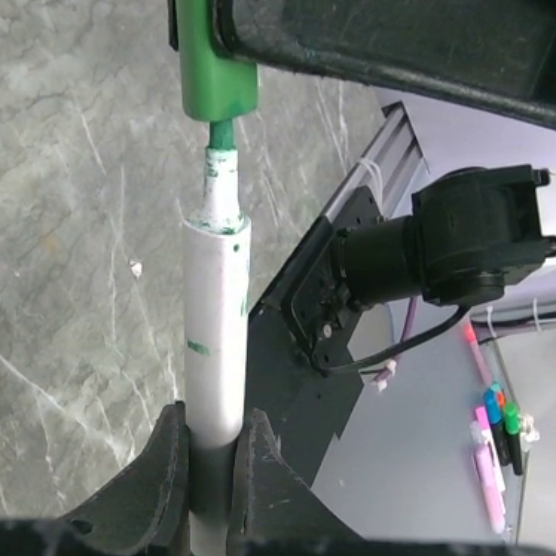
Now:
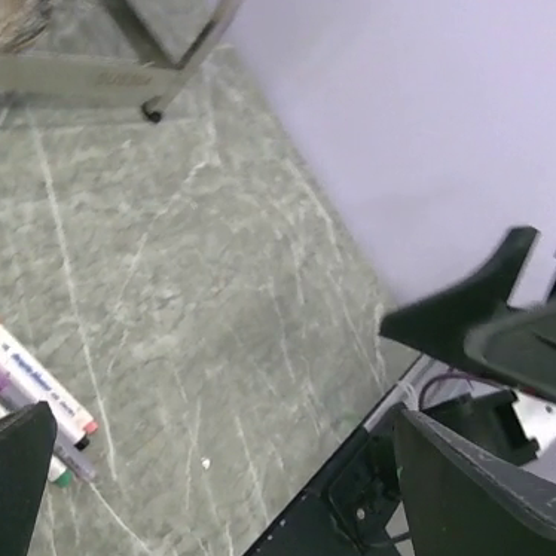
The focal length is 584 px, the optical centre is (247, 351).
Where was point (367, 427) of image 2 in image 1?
[329, 217]
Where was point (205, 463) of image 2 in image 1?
[136, 268]
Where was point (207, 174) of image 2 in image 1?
out of view
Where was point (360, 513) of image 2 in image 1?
[326, 330]
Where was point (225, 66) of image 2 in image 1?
out of view
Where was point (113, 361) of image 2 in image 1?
out of view
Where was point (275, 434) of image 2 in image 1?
hidden
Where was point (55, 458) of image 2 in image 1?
out of view
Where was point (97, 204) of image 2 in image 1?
out of view
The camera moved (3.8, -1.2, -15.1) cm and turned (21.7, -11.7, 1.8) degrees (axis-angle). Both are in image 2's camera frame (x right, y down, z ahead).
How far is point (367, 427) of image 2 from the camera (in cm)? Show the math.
Match in image 1: (329, 217)
Lens distortion: small
Corrected for the turn = (329, 217) rotated by (-21.7, 11.7, -1.8) degrees = (454, 436)
Parallax in x = 454 − 367 = 87 px
Pixels from centre = 454 − 247 = 207 px
Depth = (focal length × move right − pixels from centre × move ahead) ÷ parallax = (584 × 3.8 − 207 × (-15.1)) ÷ 87 = (2219.2 − (-3125.7)) ÷ 87 = 5344.9 ÷ 87 = 61.4 cm
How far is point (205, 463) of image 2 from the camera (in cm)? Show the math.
Match in image 1: (136, 268)
Lens distortion: small
Corrected for the turn = (136, 268) rotated by (-21.7, 11.7, -1.8) degrees = (258, 494)
Parallax in x = 258 − 205 = 53 px
Pixels from centre = 258 − 247 = 11 px
Depth = (focal length × move right − pixels from centre × move ahead) ÷ parallax = (584 × 3.8 − 11 × (-15.1)) ÷ 53 = (2219.2 − (-166.1)) ÷ 53 = 2385.3 ÷ 53 = 45.0 cm
